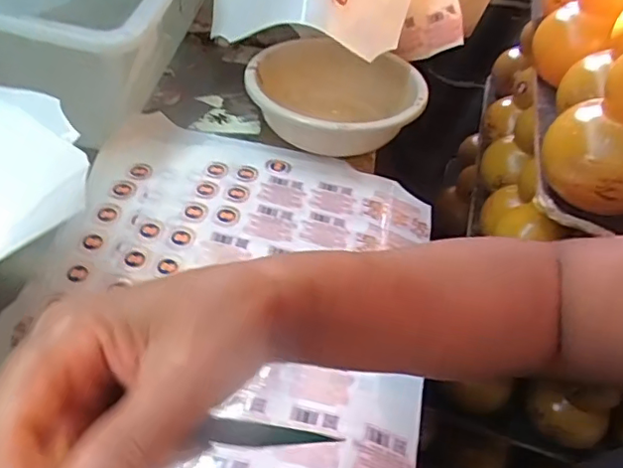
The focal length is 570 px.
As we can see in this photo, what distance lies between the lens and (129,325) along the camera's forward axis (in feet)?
0.613

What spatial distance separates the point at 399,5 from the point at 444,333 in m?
0.455

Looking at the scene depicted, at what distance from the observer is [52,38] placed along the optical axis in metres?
0.446

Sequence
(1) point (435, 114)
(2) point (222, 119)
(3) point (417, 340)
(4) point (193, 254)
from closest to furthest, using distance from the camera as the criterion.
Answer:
(3) point (417, 340)
(4) point (193, 254)
(2) point (222, 119)
(1) point (435, 114)

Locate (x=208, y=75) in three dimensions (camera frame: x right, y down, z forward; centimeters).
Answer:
(-13.3, -20.5, 73.3)

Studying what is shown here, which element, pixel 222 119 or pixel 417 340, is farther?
pixel 222 119

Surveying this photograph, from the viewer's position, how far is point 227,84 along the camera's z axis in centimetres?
74.0

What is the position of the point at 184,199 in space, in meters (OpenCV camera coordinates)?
(-0.120, -0.033, 0.530)

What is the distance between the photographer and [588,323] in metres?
0.314

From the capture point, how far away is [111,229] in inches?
19.41

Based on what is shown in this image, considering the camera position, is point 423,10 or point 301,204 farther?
point 423,10

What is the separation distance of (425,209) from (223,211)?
0.687ft

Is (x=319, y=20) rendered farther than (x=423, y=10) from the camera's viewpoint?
No

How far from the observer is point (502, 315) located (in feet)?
1.016

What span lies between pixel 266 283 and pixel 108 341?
2.65 inches

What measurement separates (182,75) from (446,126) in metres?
0.866

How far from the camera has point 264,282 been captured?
0.226 metres

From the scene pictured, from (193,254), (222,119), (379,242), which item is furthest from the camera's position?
(222,119)

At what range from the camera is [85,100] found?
1.747ft

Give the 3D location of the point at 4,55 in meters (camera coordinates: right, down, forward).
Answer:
(-0.265, -0.154, 0.481)

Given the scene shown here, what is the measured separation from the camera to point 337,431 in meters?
0.394

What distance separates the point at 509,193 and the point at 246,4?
38.8cm

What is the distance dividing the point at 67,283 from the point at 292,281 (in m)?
0.289
